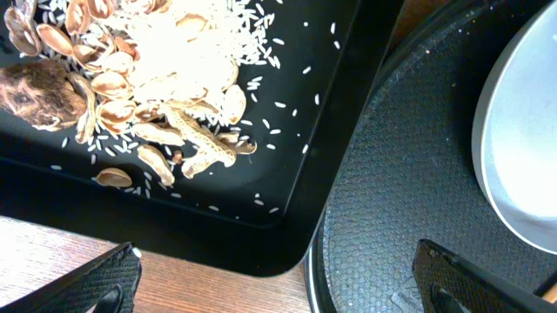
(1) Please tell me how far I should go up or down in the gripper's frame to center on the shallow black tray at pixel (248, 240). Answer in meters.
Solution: down: 0.056 meters
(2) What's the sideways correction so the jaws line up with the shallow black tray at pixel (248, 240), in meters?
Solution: left: 0.019 meters
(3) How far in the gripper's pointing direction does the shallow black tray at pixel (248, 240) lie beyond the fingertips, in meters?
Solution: about 0.069 meters
